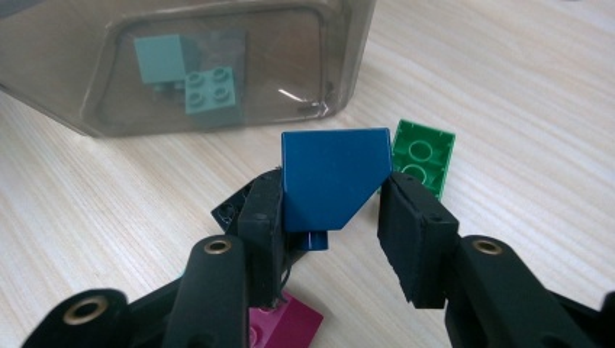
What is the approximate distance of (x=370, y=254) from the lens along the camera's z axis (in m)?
0.18

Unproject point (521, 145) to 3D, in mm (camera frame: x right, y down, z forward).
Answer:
(136, -18, 198)

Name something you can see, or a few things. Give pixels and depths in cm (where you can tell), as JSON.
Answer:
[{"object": "blue brick", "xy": [329, 177], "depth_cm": 9.2}, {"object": "table", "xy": [509, 87], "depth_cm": 21.7}, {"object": "green brick", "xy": [424, 154], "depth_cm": 18.1}, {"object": "clear bin", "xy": [219, 65]}, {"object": "magenta brick", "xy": [286, 324], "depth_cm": 14.0}]

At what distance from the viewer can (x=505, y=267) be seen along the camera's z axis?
0.06m

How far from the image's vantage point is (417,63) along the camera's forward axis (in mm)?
231

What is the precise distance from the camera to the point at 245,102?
18.8cm

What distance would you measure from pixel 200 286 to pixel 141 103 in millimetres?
156

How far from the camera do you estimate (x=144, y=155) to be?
0.21m

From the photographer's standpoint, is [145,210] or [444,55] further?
[444,55]

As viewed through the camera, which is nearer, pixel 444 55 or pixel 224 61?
pixel 224 61

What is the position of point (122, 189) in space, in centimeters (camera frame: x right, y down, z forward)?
(-12.0, 1.0, 20.4)

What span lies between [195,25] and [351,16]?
6.6 centimetres

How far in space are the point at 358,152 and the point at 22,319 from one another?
210mm

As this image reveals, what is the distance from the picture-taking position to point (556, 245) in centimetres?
17.2

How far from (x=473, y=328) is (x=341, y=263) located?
0.11 m

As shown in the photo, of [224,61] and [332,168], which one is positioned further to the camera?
[224,61]

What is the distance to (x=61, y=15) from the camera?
0.12 meters

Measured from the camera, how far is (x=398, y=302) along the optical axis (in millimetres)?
165
